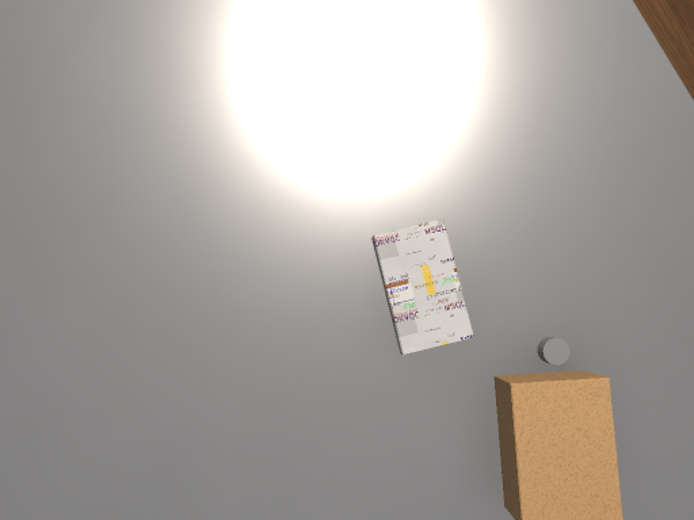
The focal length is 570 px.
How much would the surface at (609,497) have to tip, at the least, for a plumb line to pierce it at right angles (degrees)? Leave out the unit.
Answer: 0
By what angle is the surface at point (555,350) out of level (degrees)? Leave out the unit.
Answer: 0
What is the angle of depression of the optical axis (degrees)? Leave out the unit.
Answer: 85
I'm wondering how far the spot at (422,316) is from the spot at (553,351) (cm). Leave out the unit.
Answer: 8.9
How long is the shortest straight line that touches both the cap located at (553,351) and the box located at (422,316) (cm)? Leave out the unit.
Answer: 4.7
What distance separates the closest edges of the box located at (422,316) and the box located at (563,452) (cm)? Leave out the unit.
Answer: 3.1
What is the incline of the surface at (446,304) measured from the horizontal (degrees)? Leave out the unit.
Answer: 0
